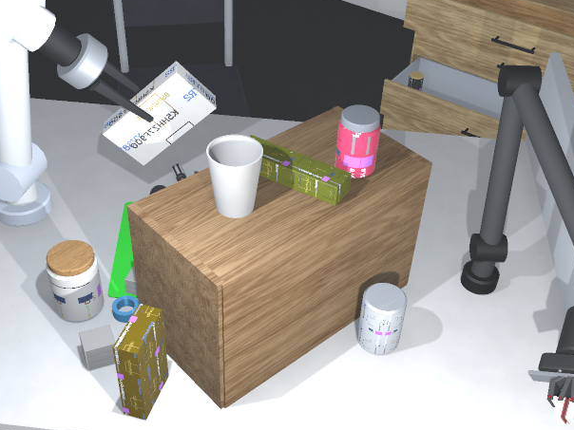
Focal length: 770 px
The depth of the box seen at (168, 110) is 4.4 ft.
The depth at the can seen at (381, 318) is 4.2 ft.
The estimated depth of the block seen at (98, 346) from the camera is 4.1 ft.
